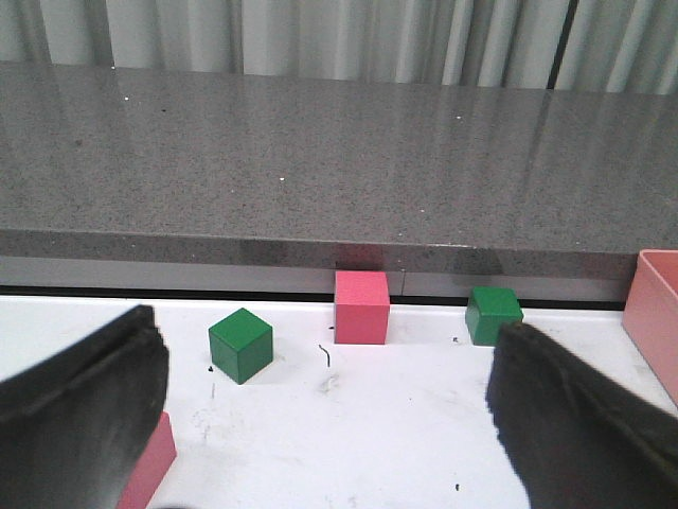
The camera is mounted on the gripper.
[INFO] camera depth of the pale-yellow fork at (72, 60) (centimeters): Not visible.
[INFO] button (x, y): No button in view.
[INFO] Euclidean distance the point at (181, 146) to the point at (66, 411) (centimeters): 76.5
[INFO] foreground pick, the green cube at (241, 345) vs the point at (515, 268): green cube at (241, 345)
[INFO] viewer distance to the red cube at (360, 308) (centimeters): 56.6
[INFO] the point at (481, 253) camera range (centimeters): 61.2
